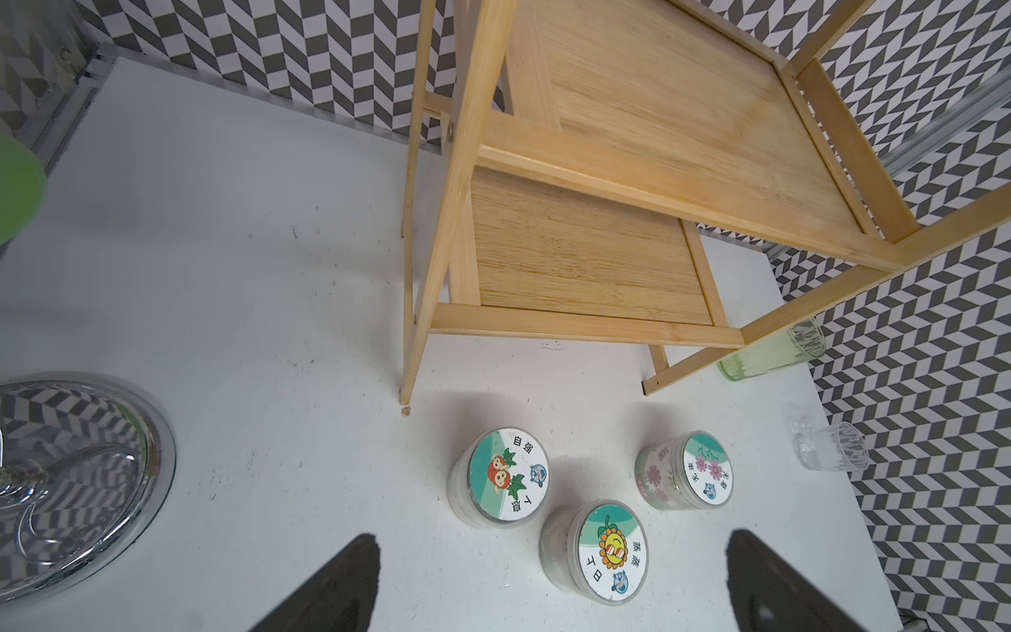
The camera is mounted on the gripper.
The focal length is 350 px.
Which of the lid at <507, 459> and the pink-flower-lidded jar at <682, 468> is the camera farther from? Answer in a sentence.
My answer is the pink-flower-lidded jar.

